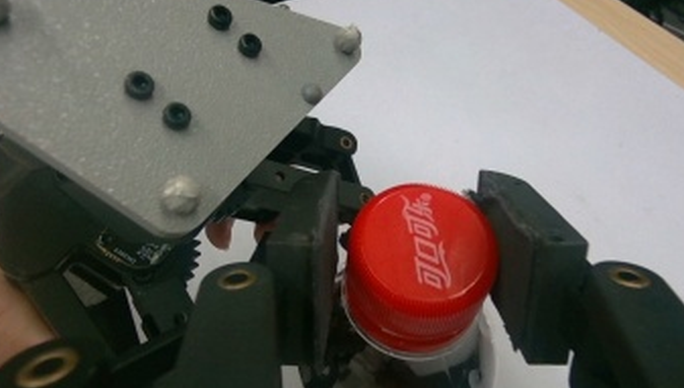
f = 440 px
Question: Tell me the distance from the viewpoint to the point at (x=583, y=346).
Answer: About 8.5 cm

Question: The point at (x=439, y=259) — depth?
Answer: About 10.2 cm

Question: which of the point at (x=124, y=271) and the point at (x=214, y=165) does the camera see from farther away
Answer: The point at (x=124, y=271)

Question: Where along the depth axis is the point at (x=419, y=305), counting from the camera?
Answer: About 9.6 cm

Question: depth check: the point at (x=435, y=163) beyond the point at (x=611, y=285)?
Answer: Yep

